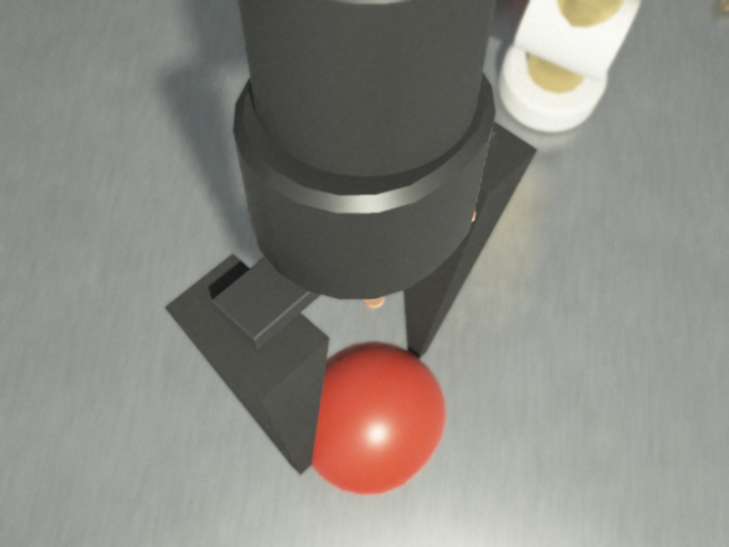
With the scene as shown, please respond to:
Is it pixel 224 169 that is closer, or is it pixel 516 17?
pixel 224 169

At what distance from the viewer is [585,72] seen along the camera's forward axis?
23.89 inches

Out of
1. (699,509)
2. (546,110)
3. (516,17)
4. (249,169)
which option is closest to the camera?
(249,169)

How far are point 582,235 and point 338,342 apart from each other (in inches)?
8.95

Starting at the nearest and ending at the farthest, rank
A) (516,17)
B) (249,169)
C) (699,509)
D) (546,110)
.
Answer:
1. (249,169)
2. (699,509)
3. (546,110)
4. (516,17)

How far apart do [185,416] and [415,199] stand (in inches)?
19.58

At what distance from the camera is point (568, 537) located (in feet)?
1.920

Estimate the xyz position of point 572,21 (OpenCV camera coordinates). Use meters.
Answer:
(0.155, -0.188, 0.578)

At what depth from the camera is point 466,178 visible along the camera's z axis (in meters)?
0.162

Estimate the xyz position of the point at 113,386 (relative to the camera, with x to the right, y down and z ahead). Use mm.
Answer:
(-199, 89, 616)

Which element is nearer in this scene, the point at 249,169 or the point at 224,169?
the point at 249,169

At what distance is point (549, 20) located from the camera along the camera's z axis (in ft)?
1.925

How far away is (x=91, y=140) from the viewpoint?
68.2cm

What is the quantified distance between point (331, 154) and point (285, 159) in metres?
0.014

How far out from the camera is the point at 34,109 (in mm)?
691

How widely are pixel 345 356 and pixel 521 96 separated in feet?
1.434

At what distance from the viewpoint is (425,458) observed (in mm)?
291

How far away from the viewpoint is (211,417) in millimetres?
609

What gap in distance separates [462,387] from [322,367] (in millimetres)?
435

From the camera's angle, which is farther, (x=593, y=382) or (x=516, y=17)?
(x=516, y=17)

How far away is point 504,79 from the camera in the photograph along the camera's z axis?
67.7cm

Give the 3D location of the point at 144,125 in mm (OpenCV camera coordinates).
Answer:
(-195, -131, 688)

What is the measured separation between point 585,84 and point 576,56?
0.077 m
